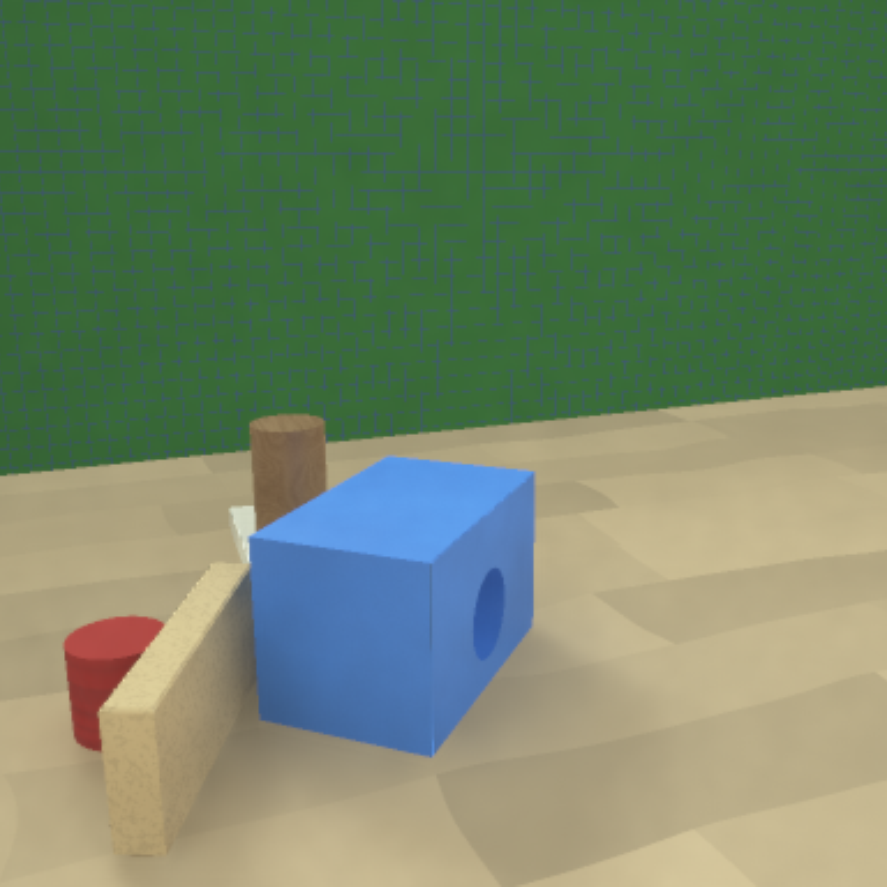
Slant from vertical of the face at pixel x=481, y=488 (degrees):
90
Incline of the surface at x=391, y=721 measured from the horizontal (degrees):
90
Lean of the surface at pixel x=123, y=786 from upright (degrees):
0
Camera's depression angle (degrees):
15
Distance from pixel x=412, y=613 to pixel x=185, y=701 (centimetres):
6.3
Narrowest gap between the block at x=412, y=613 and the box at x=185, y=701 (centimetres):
0.7
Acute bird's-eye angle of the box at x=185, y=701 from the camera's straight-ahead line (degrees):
4
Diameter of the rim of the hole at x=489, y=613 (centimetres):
3.0
